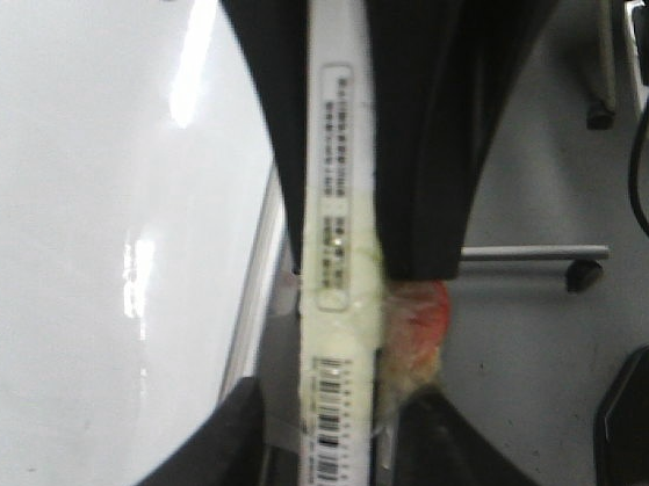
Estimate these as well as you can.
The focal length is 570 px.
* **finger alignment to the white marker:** 0 cm to the right, 3 cm up
